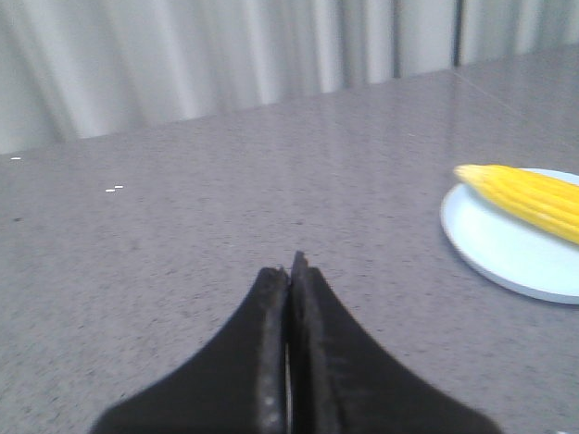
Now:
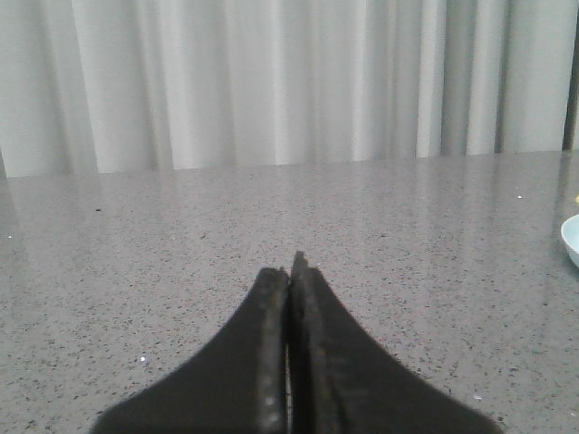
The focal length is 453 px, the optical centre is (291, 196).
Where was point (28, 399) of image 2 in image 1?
out of view
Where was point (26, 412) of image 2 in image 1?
out of view
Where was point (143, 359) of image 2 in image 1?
hidden
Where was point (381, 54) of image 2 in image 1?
out of view
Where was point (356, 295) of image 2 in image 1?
hidden
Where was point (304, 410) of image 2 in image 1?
on the gripper
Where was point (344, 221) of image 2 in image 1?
[262, 209]
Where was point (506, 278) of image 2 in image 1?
[400, 266]
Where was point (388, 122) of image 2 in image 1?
[291, 63]
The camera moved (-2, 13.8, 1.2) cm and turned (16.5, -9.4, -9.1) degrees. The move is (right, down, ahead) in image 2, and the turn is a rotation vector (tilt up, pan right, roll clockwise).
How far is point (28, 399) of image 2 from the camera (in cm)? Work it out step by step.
Same point in image 1: out of view, so can't triangulate
Depth ~ 25.3 cm
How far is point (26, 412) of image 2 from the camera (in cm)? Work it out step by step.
Same point in image 1: out of view, so can't triangulate
Depth ~ 24.3 cm
